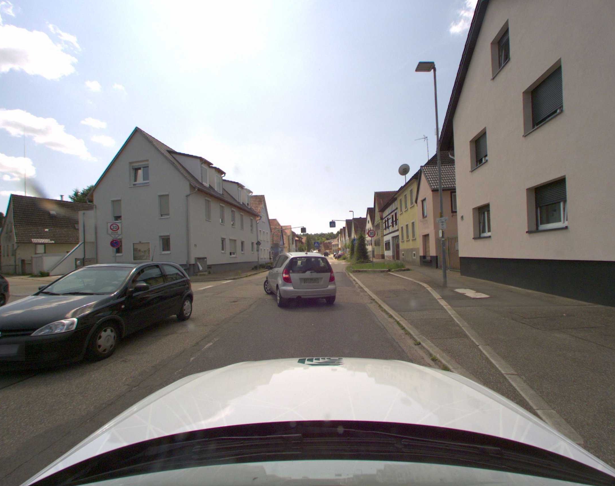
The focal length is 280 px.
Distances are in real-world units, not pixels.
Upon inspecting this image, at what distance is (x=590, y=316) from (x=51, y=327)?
29.4 feet

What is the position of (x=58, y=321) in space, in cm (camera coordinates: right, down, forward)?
(-363, 114, 411)

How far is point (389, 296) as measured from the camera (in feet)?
30.0

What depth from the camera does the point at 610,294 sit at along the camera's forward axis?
17.7 ft

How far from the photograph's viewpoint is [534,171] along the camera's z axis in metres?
7.59

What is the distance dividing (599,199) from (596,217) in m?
0.38

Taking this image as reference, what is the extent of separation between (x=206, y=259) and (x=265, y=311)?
52.8ft

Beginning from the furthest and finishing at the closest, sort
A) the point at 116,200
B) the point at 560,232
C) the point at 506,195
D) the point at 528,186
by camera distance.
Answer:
the point at 116,200
the point at 506,195
the point at 528,186
the point at 560,232

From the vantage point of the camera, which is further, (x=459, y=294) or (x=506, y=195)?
(x=506, y=195)

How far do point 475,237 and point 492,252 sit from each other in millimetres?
1606

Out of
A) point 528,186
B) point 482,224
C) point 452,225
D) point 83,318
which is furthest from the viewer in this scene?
point 452,225

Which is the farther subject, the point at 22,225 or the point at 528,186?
the point at 22,225

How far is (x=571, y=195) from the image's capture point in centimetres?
632

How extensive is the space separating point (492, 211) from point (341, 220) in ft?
96.6

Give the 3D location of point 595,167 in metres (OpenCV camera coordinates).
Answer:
(6.11, -1.57, 5.71)

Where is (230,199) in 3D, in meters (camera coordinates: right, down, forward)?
(-7.68, -4.29, 28.12)

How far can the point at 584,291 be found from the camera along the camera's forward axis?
237 inches

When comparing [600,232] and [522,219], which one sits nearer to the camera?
[600,232]

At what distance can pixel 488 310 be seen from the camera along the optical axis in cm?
596

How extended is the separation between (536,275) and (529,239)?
3.45 ft

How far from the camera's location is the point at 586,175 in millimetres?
5935

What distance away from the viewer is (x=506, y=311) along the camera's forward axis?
5.71 meters

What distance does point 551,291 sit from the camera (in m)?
7.05
